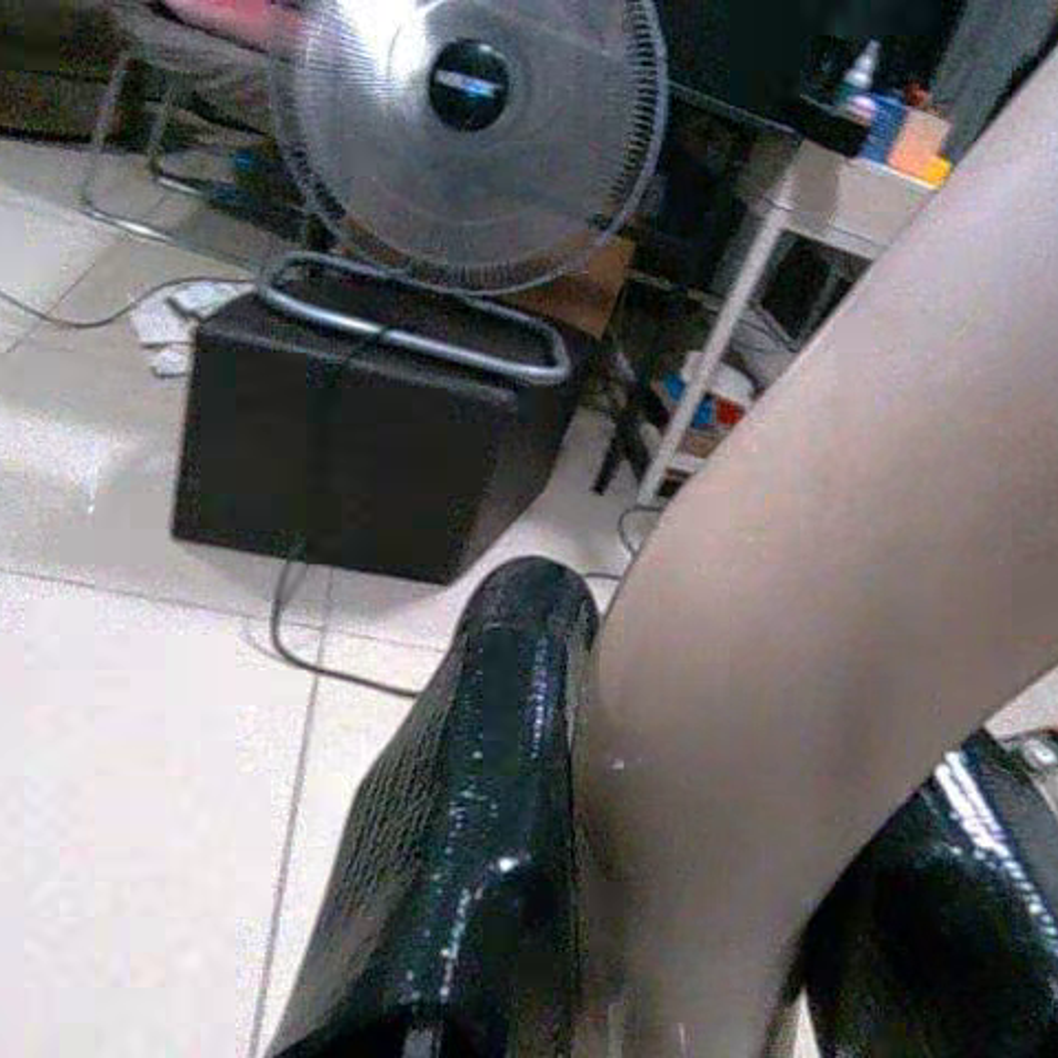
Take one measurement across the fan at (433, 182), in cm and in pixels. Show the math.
Physical size ≈ 38.0 cm
Edges: (296, 175), (639, 194)
Size in the image = √((639 − 296)² + (194 − 175)²) = 344 px
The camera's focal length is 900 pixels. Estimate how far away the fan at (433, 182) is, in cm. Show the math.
Depth = focal length × physical size / size in the image = 900 × 38.0 / 344 = 99.4 cm
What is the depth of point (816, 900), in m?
0.062
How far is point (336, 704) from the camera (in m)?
0.958
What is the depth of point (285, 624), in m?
1.020
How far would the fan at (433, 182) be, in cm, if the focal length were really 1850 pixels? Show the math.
Depth = focal length × physical size / size in the image = 1850 × 38.0 / 344 = 204.4 cm
